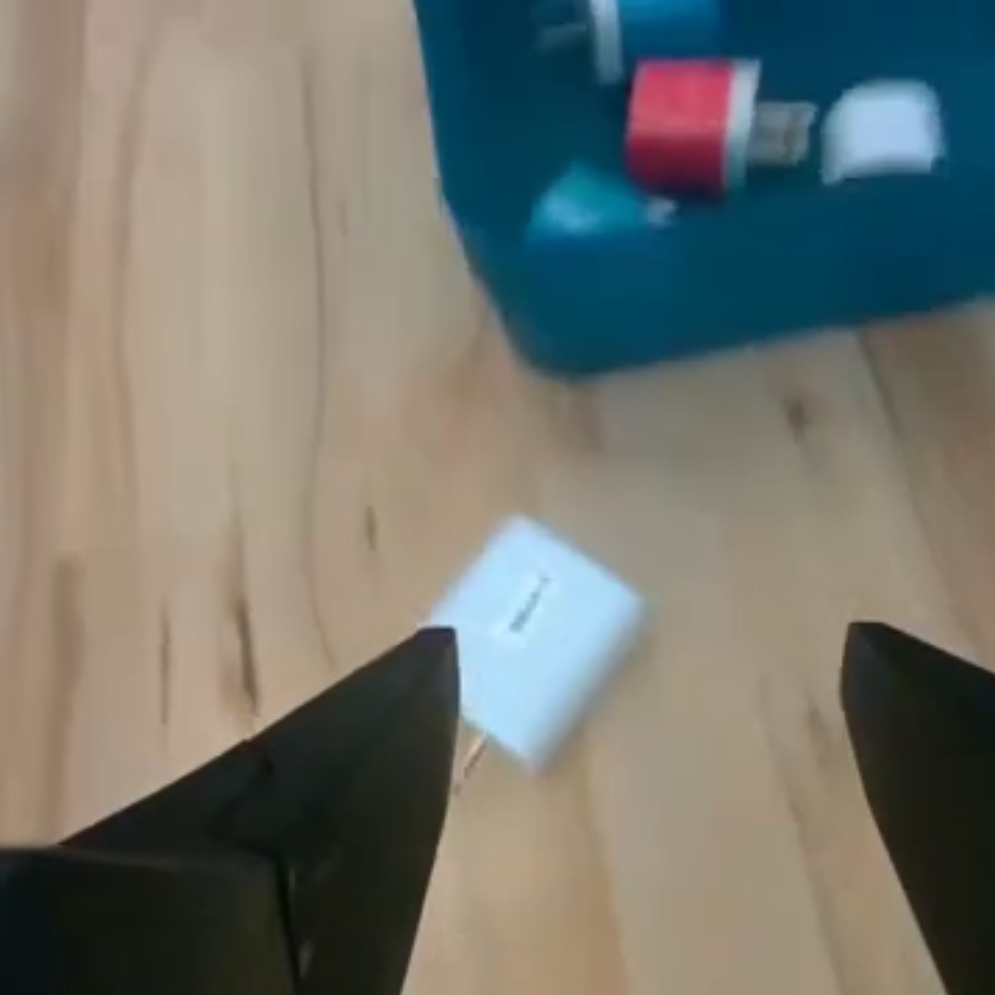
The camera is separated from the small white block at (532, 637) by 20.6 cm.
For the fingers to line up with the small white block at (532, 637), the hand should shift 2.2 cm to the left.
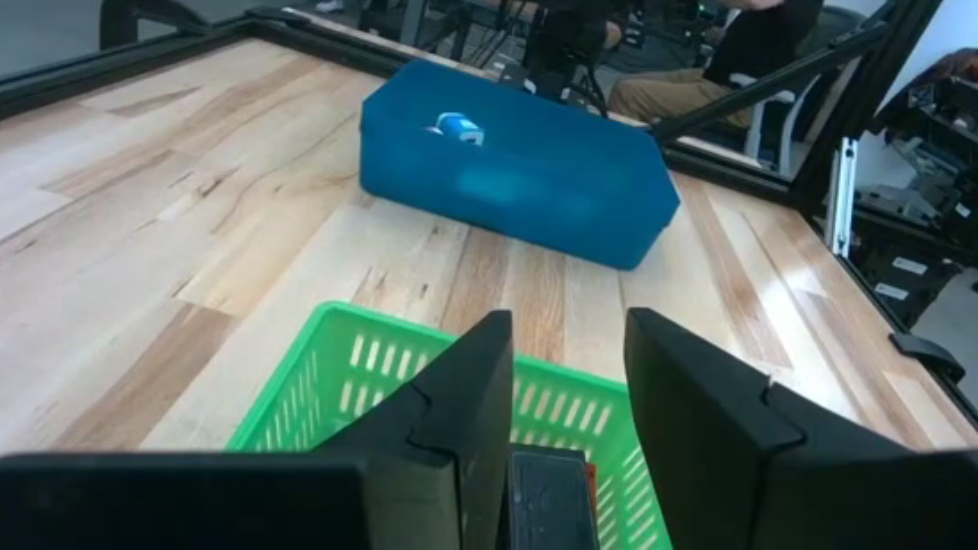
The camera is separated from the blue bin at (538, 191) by 45.1 cm.
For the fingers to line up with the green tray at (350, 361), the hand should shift 8.8 cm to the left.
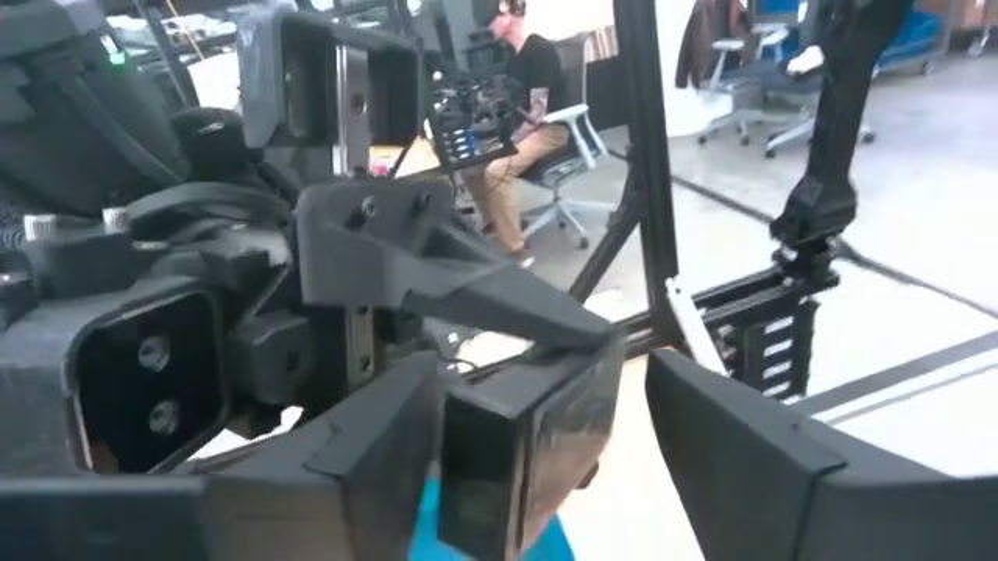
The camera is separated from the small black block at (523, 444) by 10.2 cm.
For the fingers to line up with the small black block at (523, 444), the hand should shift 0.6 cm to the left.
